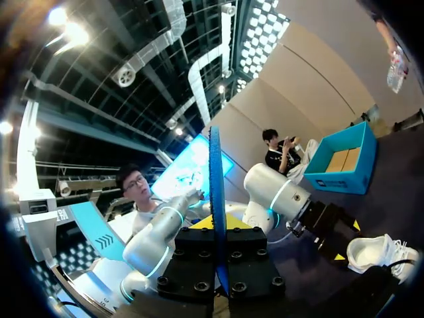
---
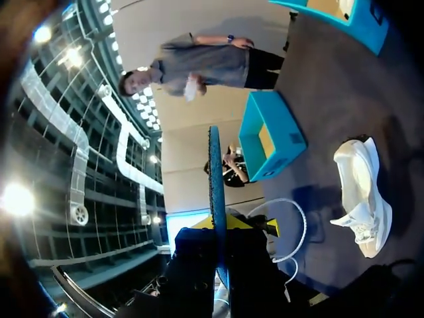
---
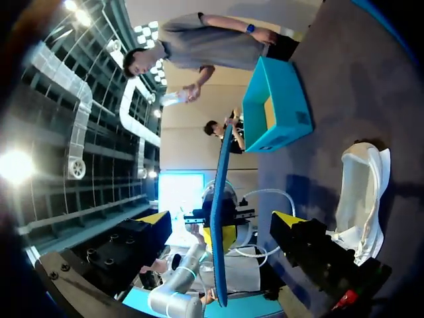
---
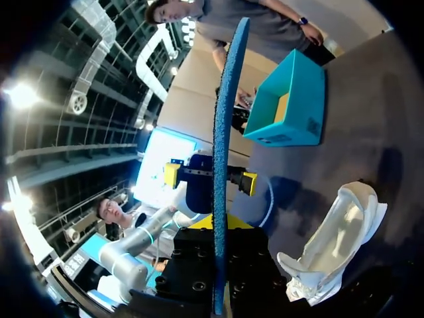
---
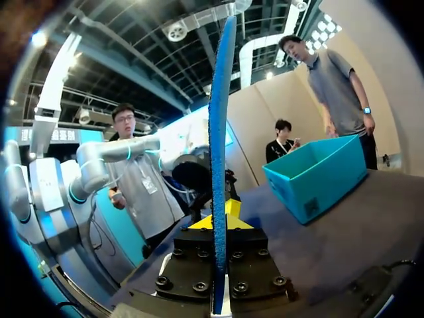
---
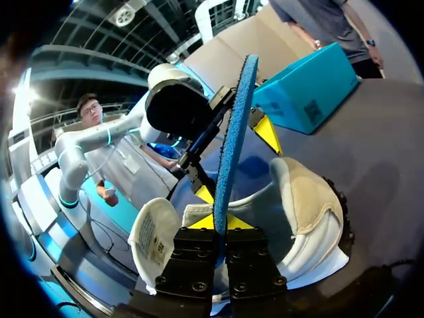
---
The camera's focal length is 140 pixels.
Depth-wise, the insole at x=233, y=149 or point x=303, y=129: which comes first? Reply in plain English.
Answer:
Between the insole at x=233, y=149 and point x=303, y=129, the one that comes first in depth is the insole at x=233, y=149.
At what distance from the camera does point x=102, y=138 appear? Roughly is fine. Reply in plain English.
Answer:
From the look of it, point x=102, y=138 is 0.4 meters from the camera.
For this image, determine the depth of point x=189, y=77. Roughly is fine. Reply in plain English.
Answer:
Looking through the camera, point x=189, y=77 is about 0.2 meters away.
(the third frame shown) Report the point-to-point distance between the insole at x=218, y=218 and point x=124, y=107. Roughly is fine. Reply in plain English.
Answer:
A string stretched from the insole at x=218, y=218 to point x=124, y=107 would measure 4.9 meters.
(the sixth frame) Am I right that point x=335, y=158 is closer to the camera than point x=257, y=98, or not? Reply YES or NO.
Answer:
YES
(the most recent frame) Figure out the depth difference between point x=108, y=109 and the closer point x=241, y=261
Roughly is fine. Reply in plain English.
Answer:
Relative to point x=241, y=261, point x=108, y=109 is further back by 4.2 meters.
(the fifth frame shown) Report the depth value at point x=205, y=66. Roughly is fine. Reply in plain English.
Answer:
The camera is separated from point x=205, y=66 by 4.5 meters.
